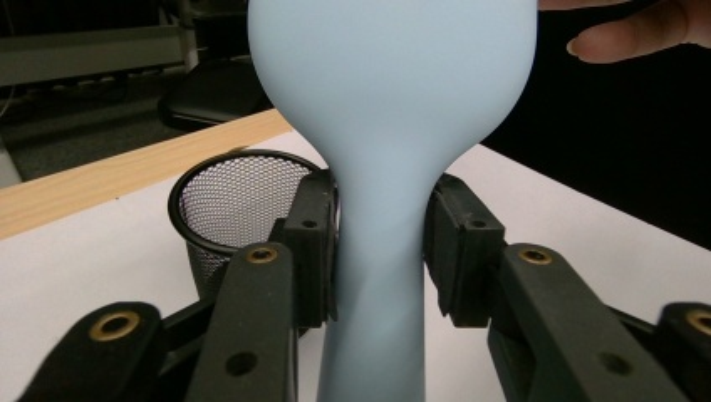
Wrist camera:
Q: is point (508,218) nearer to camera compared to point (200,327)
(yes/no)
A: No
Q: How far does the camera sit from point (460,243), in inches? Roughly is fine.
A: 3 in
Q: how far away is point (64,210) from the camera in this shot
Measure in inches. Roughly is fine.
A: 13 in
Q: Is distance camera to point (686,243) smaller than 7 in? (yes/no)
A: No
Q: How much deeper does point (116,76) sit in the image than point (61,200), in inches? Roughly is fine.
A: 58 in
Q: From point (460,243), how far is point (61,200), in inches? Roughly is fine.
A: 16 in
